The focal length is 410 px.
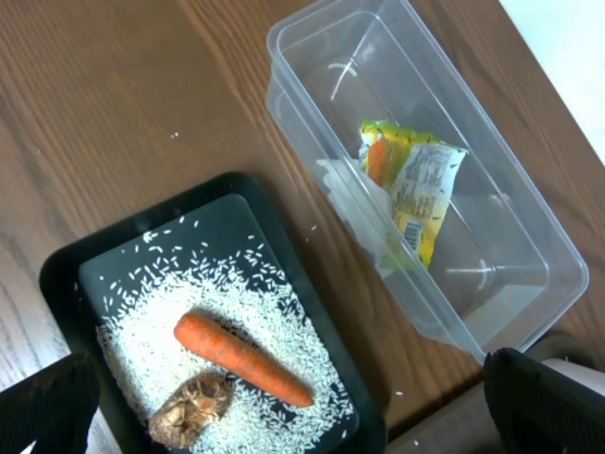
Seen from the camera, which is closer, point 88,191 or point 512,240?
point 88,191

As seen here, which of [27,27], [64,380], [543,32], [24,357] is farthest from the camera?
[543,32]

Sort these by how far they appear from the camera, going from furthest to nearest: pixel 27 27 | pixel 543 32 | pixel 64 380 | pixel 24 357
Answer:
1. pixel 543 32
2. pixel 27 27
3. pixel 24 357
4. pixel 64 380

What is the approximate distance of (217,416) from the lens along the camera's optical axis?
335mm

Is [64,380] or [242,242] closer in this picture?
[64,380]

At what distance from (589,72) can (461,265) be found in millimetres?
266

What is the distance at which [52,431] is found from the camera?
78mm

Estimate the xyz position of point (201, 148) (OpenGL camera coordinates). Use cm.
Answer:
(-9.7, 7.5, -38.6)

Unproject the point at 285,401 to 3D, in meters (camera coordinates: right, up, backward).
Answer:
(-0.015, -0.151, -0.353)

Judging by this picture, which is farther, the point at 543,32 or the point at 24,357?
the point at 543,32

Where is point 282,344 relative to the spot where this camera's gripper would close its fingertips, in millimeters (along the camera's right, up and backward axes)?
(-15, -73, -275)

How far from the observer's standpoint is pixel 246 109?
403mm

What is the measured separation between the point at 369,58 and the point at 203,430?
38.1cm

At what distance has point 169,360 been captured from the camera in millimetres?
345

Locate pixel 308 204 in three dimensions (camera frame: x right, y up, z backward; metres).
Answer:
(0.005, 0.022, -0.402)

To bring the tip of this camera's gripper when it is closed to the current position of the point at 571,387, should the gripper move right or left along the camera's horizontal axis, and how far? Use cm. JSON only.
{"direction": "right", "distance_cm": 5.2}

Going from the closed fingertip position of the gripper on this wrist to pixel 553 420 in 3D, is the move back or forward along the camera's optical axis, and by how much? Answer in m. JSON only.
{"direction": "back", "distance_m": 0.022}

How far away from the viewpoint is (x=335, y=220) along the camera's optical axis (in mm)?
406

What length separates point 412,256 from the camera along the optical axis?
31.6 cm

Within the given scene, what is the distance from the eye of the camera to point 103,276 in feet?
1.13

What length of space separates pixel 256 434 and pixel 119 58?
0.37 m

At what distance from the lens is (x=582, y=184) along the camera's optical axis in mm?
489

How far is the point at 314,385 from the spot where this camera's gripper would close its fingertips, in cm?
29.8

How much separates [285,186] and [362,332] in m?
0.16

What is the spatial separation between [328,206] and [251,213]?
0.08 metres

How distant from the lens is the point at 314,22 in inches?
13.20

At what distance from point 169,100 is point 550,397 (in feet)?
1.27
